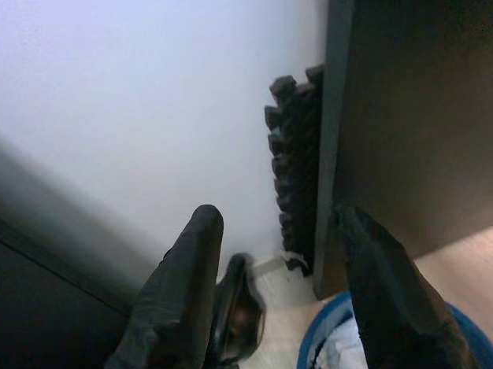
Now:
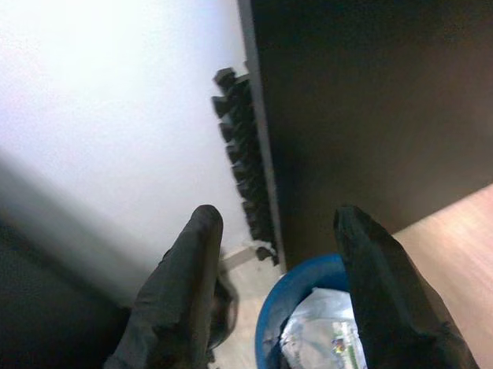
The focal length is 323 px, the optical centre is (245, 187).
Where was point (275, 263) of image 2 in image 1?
[305, 275]
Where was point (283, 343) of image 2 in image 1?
[318, 368]
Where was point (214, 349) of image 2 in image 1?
[241, 364]
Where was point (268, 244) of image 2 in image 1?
[301, 256]
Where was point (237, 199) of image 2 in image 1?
[275, 211]
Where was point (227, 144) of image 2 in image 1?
[273, 156]
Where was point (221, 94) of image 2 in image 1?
[276, 105]
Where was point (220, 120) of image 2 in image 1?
[269, 132]
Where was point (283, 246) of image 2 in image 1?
[323, 265]
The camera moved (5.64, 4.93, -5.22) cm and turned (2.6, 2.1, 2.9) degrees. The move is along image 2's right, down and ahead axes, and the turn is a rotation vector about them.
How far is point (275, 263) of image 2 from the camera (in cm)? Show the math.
Same point in image 1: (305, 275)
Lens distortion: small
Corrected for the turn = (305, 275) rotated by (-2.6, -2.1, -2.9) degrees = (298, 287)
Disparity in y = 287 − 263 = 24 px
Pixels from centre = 287 − 187 = 100 px
Depth = (focal length × move down − pixels from centre × move ahead) / disparity = (323 × 4.93 − 100 × (-5.22)) / 24 = (1592.39 − (-522)) / 24 = 2114.39 / 24 = 88.1 cm
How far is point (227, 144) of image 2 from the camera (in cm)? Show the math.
Same point in image 1: (273, 156)
Lens distortion: small
Corrected for the turn = (273, 156) rotated by (-2.6, -2.1, -2.9) degrees = (260, 170)
Disparity in x = 260 − 227 = 33 px
Pixels from centre = 260 − 245 = 15 px
Depth = (focal length × move right − pixels from centre × move ahead) / disparity = (323 × 5.64 − 15 × (-5.22)) / 33 = (1821.72 − (-78.3)) / 33 = 1900.02 / 33 = 57.6 cm
